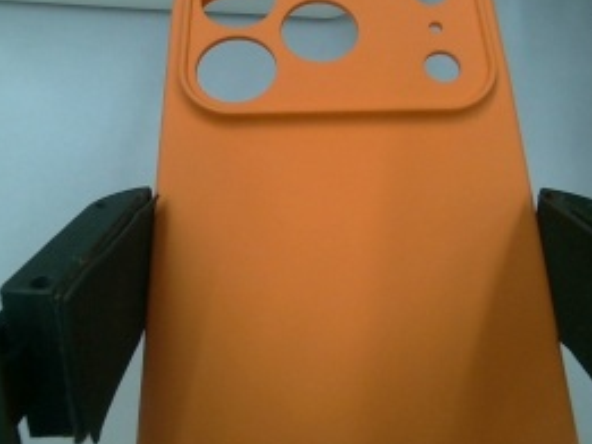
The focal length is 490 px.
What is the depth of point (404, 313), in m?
0.08
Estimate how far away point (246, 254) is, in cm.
8.4
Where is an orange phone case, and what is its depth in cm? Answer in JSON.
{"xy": [352, 334], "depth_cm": 7.9}
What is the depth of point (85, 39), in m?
0.29
